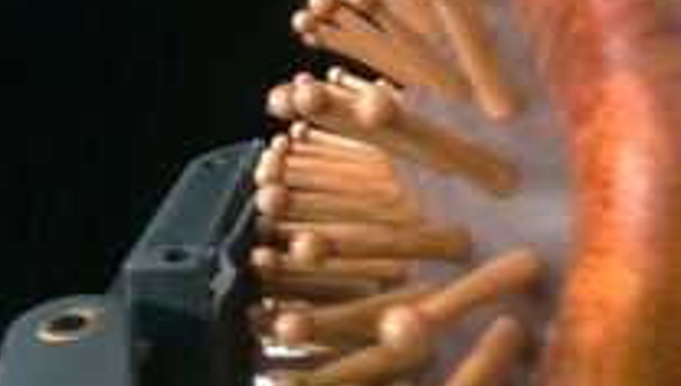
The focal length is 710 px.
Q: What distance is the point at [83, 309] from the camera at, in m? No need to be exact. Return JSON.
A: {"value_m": 0.07}
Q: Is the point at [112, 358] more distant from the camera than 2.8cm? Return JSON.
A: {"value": true}
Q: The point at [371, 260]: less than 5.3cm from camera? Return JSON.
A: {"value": false}
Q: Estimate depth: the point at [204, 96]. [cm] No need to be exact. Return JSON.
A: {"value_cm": 111}
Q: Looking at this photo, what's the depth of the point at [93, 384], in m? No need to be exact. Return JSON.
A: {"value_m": 0.06}
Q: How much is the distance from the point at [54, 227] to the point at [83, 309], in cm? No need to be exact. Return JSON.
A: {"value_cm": 105}
